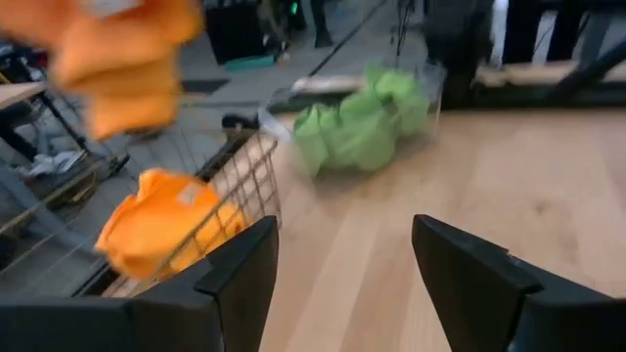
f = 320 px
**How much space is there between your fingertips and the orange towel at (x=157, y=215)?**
The fingertips are 0.320 meters from the orange towel at (x=157, y=215).

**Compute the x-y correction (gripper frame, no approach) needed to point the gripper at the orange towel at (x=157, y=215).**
The sideways and vertical offset from the gripper's axis to the orange towel at (x=157, y=215) is 0.193 meters left and 0.108 meters down.

